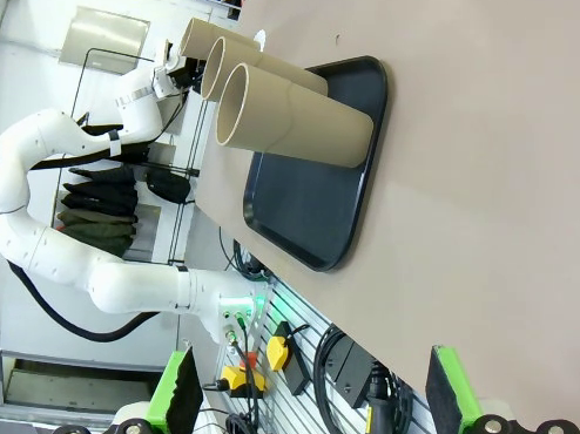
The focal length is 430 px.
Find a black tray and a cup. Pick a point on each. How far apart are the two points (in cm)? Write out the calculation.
Black tray: at (302, 203), depth ≈ 59.0 cm
Cup: at (268, 114), depth ≈ 38.8 cm
Offset across the image ≈ 7.4 cm
Depth offset = 59.0 - 38.8 = 20.2 cm
Straight-line distance = sqrt(offset across the image^2 + depth offset^2) = sqrt(7.4^2 + 20.2^2) = 21.5 cm
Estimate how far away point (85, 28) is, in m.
3.451
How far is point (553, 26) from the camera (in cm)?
26.7
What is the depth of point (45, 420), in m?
3.051
